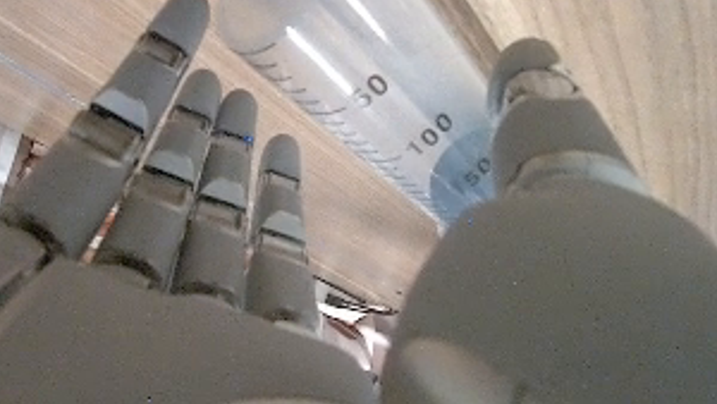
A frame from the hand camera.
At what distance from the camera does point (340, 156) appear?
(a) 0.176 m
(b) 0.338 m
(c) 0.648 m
(b) 0.338 m
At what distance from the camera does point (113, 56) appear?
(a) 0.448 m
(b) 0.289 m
(b) 0.289 m
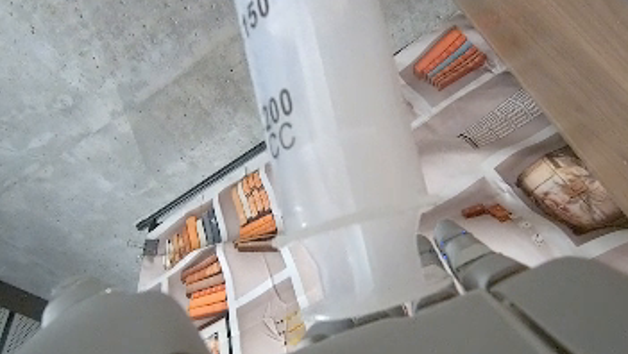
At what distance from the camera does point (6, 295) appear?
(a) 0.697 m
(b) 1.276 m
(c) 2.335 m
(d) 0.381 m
(b) 1.276 m
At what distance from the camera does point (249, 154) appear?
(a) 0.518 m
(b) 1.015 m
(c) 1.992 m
(b) 1.015 m
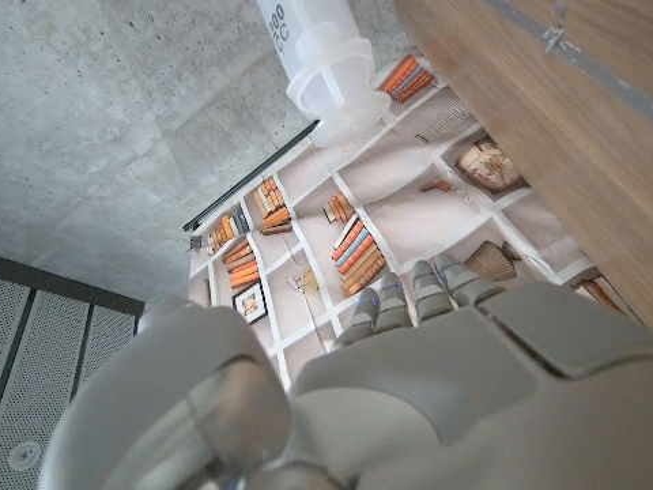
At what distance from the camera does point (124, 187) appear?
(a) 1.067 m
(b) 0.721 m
(a) 1.067 m
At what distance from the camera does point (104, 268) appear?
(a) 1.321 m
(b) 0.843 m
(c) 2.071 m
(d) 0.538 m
(a) 1.321 m
